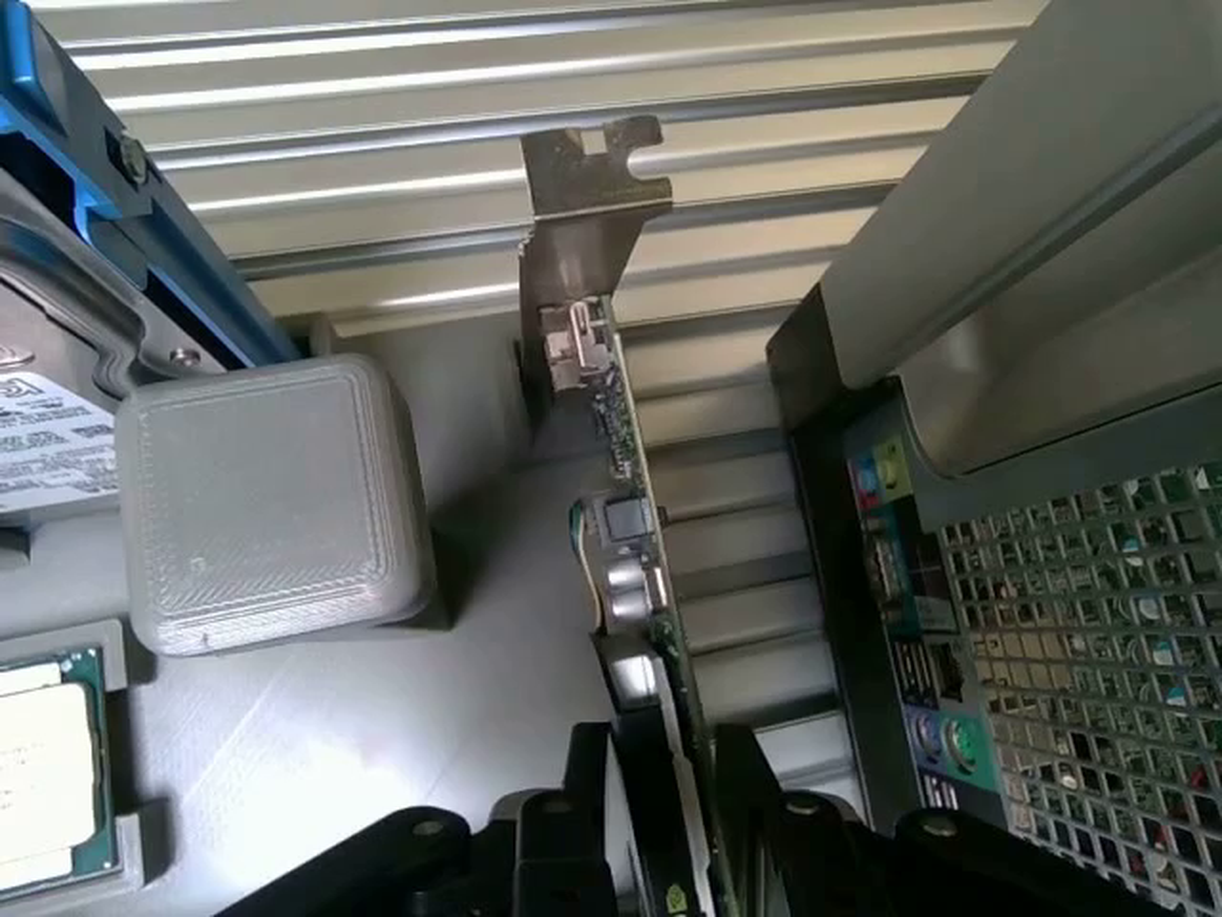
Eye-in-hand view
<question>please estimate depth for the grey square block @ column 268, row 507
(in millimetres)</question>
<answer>74mm</answer>
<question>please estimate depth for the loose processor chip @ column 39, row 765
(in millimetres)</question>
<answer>178mm</answer>
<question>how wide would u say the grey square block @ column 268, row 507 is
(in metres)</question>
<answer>0.030m</answer>
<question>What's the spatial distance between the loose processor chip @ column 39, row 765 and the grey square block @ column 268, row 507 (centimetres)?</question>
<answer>16.1cm</answer>
